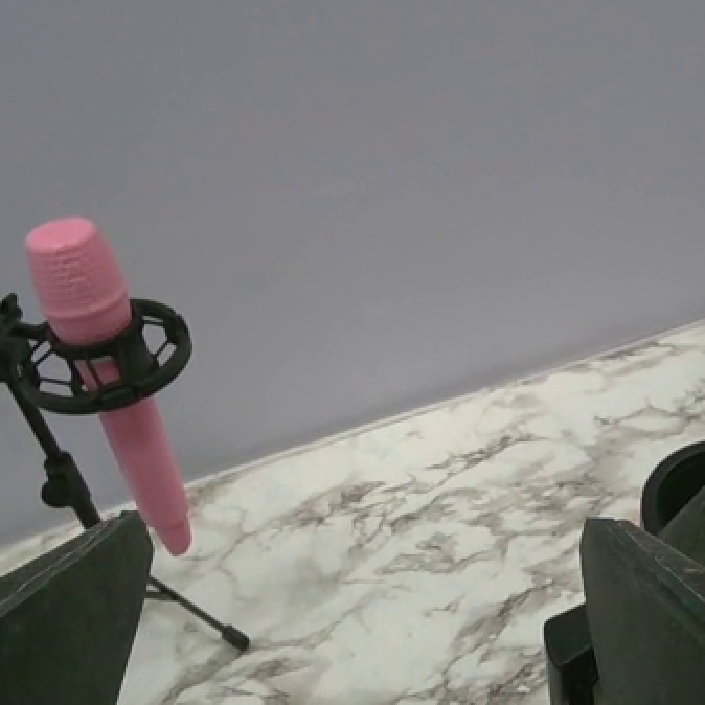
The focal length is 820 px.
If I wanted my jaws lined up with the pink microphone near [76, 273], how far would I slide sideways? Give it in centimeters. Left by 15.9 cm.
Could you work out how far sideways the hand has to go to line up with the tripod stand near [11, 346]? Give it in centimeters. Left by 22.1 cm.
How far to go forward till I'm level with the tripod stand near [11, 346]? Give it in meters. About 0.261 m.
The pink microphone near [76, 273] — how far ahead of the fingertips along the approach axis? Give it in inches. About 9.7 in.
